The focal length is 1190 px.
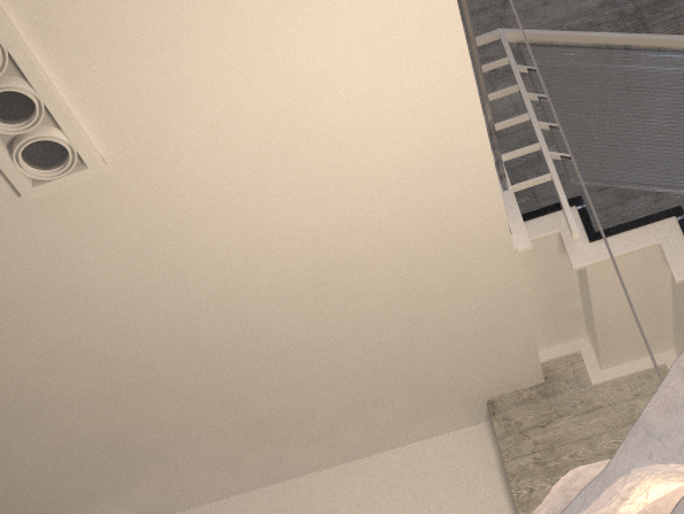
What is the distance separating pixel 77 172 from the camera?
336 centimetres

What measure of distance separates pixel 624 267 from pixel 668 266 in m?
0.23

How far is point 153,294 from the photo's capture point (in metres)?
3.90

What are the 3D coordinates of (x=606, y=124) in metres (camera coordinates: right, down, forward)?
(0.93, -0.46, 4.33)

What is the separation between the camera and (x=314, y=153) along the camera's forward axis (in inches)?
139

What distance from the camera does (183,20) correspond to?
3.08 m

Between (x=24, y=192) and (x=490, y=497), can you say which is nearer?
(x=24, y=192)

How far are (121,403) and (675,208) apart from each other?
2.08 metres

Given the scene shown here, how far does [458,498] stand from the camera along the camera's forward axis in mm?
4807

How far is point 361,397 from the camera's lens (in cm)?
464

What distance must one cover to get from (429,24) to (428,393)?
1862mm

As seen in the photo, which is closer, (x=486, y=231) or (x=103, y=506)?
(x=486, y=231)

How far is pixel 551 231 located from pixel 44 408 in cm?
193

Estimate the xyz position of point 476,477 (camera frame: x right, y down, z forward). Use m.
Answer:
(0.56, 0.90, 4.84)

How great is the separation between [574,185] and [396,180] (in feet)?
6.04

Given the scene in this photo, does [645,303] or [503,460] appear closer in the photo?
[645,303]

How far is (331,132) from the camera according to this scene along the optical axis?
349 centimetres

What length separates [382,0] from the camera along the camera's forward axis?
3.16m

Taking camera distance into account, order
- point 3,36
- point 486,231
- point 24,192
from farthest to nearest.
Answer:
point 486,231 → point 24,192 → point 3,36

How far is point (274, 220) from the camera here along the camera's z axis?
373 centimetres

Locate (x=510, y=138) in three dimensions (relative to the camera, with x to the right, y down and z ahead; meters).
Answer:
(0.77, -0.53, 5.57)

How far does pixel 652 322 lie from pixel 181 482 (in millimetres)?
2007

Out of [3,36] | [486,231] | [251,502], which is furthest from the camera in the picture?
[251,502]
